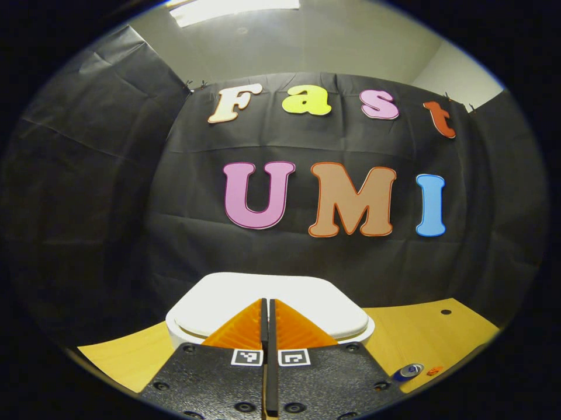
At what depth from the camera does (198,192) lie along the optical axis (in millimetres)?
725

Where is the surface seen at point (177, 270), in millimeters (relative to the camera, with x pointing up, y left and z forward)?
(-332, 489, 739)

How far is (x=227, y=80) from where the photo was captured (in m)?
0.851

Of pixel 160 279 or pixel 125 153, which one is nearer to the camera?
pixel 125 153

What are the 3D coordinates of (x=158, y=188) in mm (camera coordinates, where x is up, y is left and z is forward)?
(122, 585, 741)

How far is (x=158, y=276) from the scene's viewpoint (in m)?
0.751

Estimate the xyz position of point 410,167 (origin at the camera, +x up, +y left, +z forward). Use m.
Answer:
(0.195, -0.523, 0.589)

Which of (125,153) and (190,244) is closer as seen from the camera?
(125,153)

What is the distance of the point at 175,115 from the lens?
786mm

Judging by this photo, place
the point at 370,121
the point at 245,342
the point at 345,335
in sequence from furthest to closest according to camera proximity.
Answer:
the point at 370,121, the point at 345,335, the point at 245,342

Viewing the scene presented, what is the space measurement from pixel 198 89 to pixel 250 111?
53.1cm

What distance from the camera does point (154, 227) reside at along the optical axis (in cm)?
74.1

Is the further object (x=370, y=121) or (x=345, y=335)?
(x=370, y=121)

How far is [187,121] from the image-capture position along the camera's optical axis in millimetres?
792

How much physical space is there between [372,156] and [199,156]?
2.395 feet

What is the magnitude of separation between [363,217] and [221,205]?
0.544 metres

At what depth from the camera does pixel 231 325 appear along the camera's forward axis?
9.7 cm

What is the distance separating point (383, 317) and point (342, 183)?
1.907ft

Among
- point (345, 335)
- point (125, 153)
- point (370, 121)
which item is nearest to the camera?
point (345, 335)

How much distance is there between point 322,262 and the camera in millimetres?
647

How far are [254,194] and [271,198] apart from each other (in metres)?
0.069

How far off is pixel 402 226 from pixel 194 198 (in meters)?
0.858

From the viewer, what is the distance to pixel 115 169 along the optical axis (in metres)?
0.477
